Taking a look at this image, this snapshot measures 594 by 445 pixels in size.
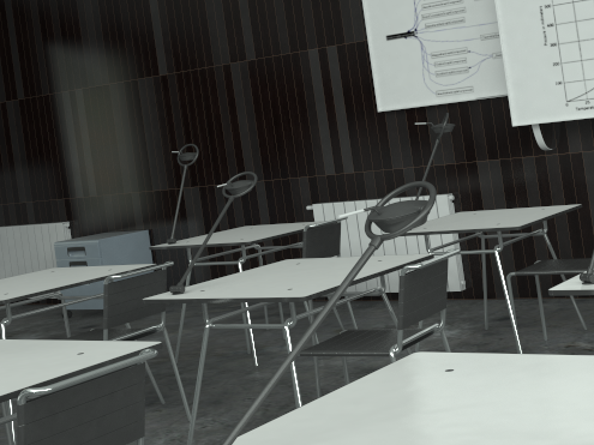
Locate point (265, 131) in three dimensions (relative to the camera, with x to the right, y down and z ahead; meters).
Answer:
(-0.22, -0.65, 7.60)

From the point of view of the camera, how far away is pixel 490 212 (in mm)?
5572

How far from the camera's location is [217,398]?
503cm

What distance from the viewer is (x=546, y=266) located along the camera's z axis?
5.11m

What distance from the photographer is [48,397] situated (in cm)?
233

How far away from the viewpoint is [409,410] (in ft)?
6.20

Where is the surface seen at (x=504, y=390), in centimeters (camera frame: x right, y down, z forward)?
(38, 30, 195)

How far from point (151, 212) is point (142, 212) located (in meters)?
0.10

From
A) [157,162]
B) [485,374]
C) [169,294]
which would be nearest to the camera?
[485,374]

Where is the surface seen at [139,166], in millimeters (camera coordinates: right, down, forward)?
(-1227, -444, 8336)

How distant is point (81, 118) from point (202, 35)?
1.43 m

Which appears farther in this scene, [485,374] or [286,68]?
[286,68]

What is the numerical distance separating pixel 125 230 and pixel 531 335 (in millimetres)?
3949

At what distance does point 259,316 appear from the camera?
7246mm

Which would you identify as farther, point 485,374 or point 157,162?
point 157,162

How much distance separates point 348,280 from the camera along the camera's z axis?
1805mm

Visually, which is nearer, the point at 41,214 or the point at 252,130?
the point at 252,130

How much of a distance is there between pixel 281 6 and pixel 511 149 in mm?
1974

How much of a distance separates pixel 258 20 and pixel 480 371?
5.70 m

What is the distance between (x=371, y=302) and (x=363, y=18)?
191 centimetres

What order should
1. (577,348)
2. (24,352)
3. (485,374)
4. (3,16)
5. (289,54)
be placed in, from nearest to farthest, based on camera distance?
1. (485,374)
2. (24,352)
3. (577,348)
4. (289,54)
5. (3,16)

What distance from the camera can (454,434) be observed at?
1.72 metres

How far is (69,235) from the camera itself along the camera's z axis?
29.1 feet
